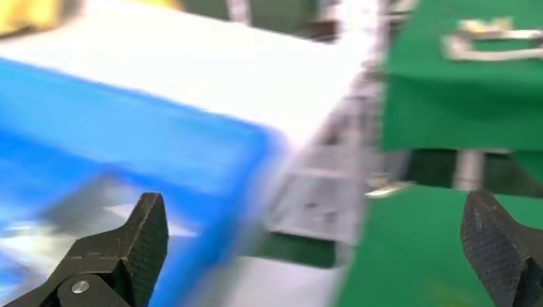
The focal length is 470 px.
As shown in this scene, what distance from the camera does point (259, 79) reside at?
57.6cm

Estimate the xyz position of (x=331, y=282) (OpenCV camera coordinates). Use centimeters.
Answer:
(10.3, 22.5, 79.7)

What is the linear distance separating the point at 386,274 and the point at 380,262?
2.4 cm

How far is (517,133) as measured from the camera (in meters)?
1.036

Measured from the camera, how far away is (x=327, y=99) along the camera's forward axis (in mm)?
526

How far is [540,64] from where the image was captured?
960mm

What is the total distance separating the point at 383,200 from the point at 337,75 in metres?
0.305

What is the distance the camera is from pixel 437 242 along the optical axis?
694 mm

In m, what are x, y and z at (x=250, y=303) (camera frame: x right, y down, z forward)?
(-0.035, 0.252, 0.772)

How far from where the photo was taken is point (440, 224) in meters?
0.725

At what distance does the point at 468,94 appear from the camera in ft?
3.359

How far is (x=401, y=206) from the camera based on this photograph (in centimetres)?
77.3

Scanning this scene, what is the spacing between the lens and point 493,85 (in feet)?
3.243

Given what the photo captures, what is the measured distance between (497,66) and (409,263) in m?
0.559

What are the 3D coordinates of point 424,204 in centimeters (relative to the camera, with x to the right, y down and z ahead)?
(25.7, 8.6, 77.5)
